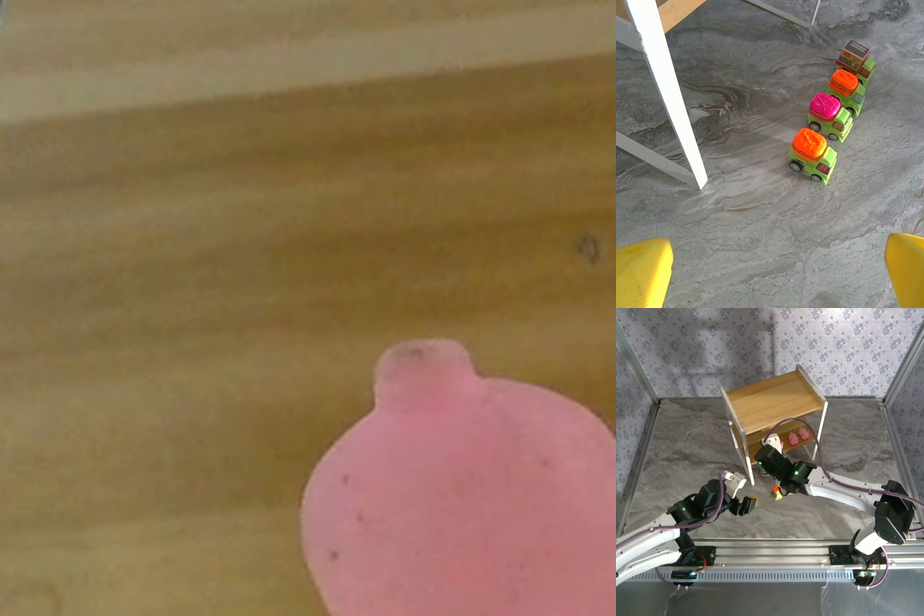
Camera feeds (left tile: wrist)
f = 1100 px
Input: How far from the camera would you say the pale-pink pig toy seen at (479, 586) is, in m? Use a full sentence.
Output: From where the picture was taken, the pale-pink pig toy seen at (479, 586) is about 0.074 meters away.
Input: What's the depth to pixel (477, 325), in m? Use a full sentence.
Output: Seen from the camera, pixel (477, 325) lies at a depth of 0.135 meters.
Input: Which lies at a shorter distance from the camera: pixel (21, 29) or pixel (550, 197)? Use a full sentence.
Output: Checking pixel (21, 29) against pixel (550, 197), the one with less depth is pixel (550, 197).
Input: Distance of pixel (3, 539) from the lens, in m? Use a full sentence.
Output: Pixel (3, 539) is at a depth of 0.138 meters.
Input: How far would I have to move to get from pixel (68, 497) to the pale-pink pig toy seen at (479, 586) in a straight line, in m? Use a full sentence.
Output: A string stretched from pixel (68, 497) to the pale-pink pig toy seen at (479, 586) would measure 0.075 meters.
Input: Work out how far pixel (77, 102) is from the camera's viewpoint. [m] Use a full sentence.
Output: Pixel (77, 102) lies at roughly 0.165 meters from the camera.
